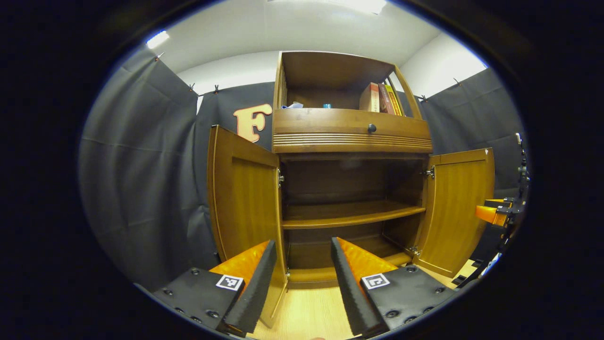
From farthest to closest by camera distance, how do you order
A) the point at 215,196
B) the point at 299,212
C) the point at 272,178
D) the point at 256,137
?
1. the point at 256,137
2. the point at 299,212
3. the point at 272,178
4. the point at 215,196

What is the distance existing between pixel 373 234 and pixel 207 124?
1.434m

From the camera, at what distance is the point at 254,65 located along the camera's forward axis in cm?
107.2

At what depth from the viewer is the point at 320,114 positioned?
0.422 m

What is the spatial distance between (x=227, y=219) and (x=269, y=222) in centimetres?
18.6

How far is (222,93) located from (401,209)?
1492 millimetres

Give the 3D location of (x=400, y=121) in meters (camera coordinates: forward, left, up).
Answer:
(0.421, -0.350, 0.201)

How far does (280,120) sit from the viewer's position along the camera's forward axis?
0.422 m

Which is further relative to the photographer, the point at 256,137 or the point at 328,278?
the point at 256,137

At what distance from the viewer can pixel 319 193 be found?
753mm

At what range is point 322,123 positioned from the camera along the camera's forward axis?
41.8cm

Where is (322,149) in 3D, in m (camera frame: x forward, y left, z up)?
(0.406, -0.060, 0.068)

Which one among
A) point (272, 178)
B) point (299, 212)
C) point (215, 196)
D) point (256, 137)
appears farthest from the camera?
point (256, 137)

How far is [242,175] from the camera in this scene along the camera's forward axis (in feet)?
0.679

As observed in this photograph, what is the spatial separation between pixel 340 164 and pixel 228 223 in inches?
26.49

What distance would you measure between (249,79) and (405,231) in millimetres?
1678

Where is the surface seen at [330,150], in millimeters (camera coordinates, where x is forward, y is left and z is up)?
(405, -81, 66)

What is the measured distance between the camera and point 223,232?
145mm

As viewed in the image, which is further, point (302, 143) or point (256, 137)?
point (256, 137)

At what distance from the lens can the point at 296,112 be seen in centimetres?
42.4

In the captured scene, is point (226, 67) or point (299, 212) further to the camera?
point (226, 67)

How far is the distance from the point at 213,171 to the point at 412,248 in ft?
2.523

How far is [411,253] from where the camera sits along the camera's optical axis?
0.448 metres
